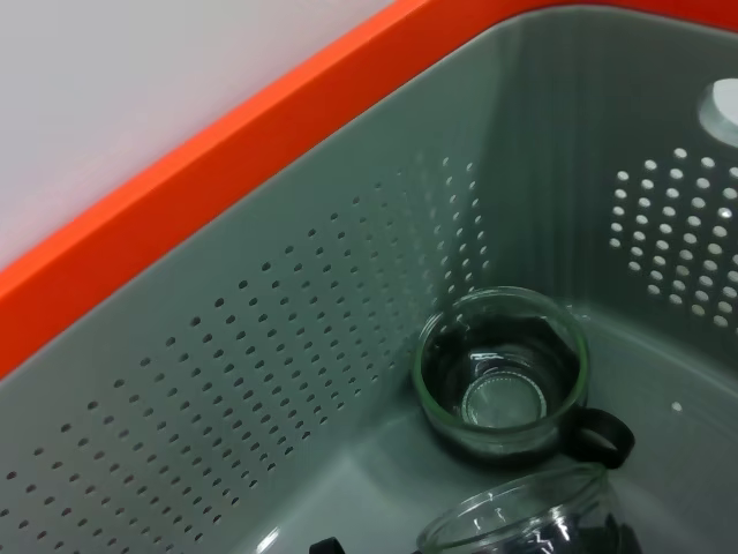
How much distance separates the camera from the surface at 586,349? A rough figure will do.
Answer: 12 inches
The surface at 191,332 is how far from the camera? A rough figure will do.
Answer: 9 inches
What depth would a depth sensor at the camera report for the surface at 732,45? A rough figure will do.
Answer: 8 inches
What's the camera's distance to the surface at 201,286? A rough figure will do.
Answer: 9 inches
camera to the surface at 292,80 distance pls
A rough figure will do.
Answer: 8 inches
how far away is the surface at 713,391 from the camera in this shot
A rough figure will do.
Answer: 12 inches
